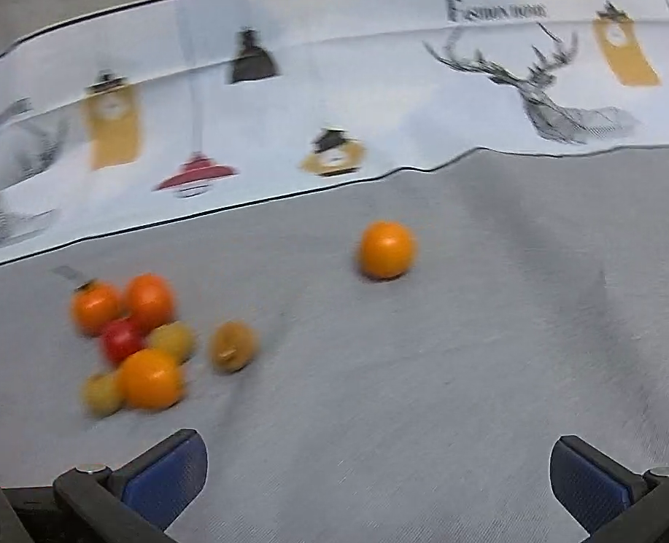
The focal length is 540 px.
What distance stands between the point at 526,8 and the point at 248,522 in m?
0.628

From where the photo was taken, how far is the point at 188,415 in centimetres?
30.1

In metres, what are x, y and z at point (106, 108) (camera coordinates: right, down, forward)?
(-0.264, -0.189, 0.573)

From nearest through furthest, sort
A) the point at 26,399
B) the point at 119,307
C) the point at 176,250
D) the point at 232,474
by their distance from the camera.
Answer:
the point at 232,474 < the point at 26,399 < the point at 119,307 < the point at 176,250

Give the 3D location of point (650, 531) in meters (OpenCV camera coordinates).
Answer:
(0.046, 0.038, 0.064)

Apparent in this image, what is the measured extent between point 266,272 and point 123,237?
163 mm

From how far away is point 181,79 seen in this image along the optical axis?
58.6cm

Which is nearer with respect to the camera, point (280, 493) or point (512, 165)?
point (280, 493)

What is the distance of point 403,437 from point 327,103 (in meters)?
0.408

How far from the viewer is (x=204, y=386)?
0.317 metres

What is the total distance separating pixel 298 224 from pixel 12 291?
26.9cm

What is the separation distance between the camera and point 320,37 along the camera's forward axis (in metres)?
0.595

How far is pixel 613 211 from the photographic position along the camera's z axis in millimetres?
392

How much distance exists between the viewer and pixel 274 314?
14.07 inches

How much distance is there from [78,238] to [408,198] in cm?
30.7

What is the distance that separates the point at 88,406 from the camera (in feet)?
1.033

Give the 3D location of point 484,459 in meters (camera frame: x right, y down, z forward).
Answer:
(0.072, 0.091, 0.248)

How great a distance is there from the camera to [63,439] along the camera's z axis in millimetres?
295

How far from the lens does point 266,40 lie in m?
0.591

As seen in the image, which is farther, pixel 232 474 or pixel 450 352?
pixel 450 352

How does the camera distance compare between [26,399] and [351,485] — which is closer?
[351,485]

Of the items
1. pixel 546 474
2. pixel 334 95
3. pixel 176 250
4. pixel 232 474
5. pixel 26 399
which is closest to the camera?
pixel 546 474

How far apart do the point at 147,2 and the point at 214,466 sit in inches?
19.89
